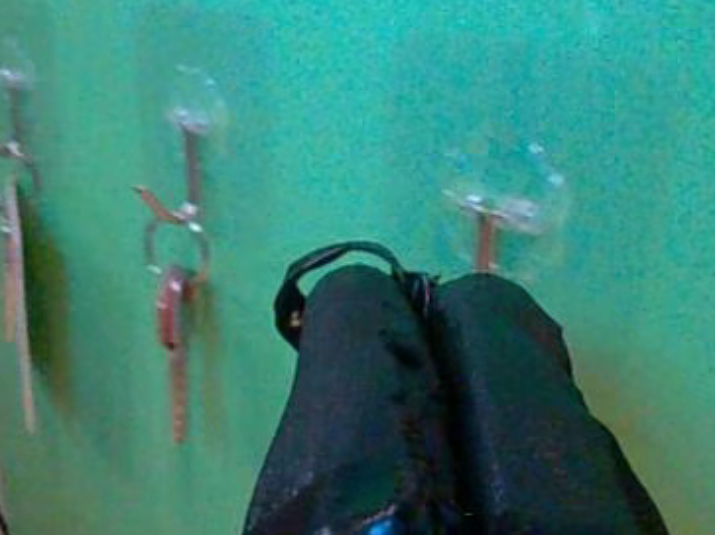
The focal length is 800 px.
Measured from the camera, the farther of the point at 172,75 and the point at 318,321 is the point at 172,75.
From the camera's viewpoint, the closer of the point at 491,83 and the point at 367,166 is the point at 491,83.
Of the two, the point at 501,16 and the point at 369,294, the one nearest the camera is the point at 369,294.
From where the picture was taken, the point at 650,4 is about 102 mm away.
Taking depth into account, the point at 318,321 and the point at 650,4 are 61 mm apart.
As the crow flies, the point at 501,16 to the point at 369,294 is 54 mm.
